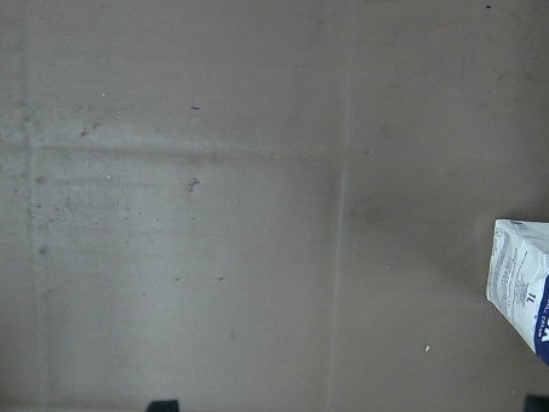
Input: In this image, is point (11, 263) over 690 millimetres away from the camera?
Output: no
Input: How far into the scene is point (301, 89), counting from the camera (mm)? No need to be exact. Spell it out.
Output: four hundred forty millimetres
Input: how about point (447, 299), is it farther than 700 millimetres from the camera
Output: no
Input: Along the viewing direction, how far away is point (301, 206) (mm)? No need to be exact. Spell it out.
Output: four hundred fifty-nine millimetres
